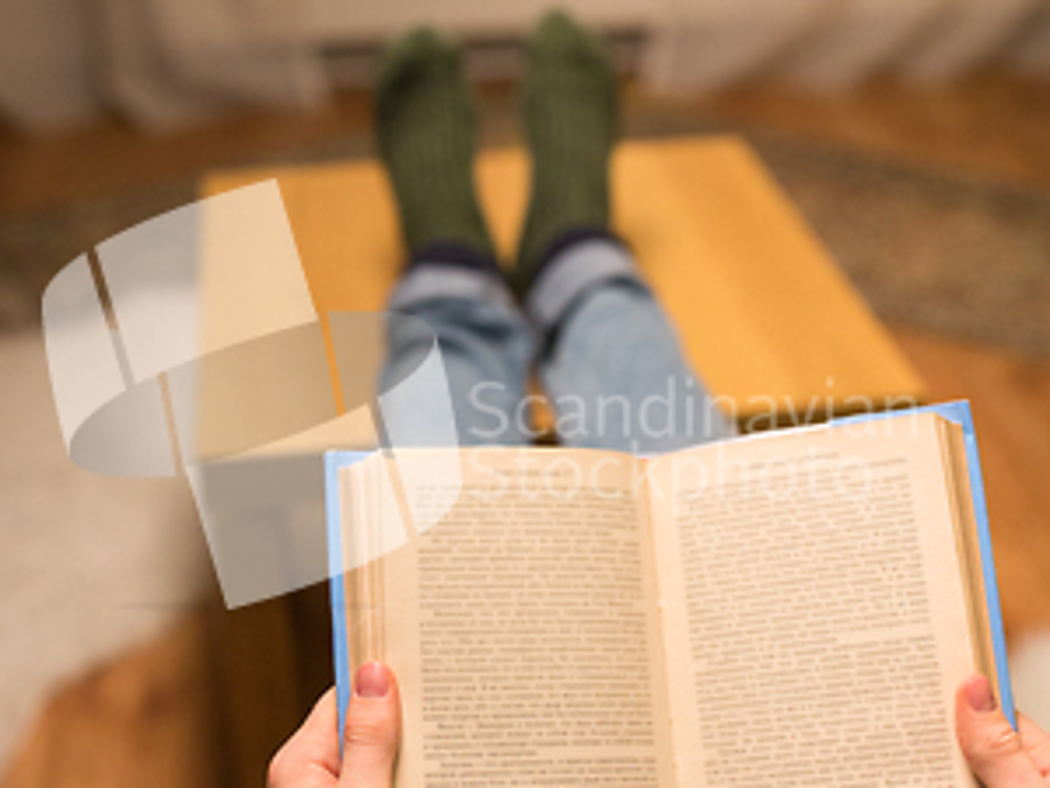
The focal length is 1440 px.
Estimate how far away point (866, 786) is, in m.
0.591
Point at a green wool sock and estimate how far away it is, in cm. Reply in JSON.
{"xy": [565, 134], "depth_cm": 113.6}
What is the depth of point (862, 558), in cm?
61.4
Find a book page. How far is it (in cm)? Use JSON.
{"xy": [820, 677], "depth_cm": 60.5}
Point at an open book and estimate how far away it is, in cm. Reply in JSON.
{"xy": [677, 677], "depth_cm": 61.9}
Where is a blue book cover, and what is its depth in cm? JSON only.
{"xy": [859, 418], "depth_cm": 63.6}
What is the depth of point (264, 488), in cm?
80.1
